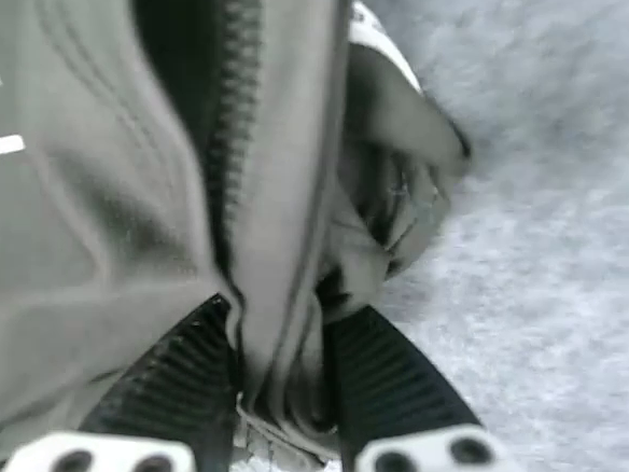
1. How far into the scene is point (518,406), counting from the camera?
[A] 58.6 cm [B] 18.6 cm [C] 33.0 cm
B
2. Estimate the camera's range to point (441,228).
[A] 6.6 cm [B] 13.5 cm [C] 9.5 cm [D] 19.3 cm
B
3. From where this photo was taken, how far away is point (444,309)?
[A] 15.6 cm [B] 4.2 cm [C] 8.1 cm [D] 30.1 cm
A
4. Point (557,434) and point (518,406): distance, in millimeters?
27 mm
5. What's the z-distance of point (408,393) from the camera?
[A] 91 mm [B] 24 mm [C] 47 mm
A
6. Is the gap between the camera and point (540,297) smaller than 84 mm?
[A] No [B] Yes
A
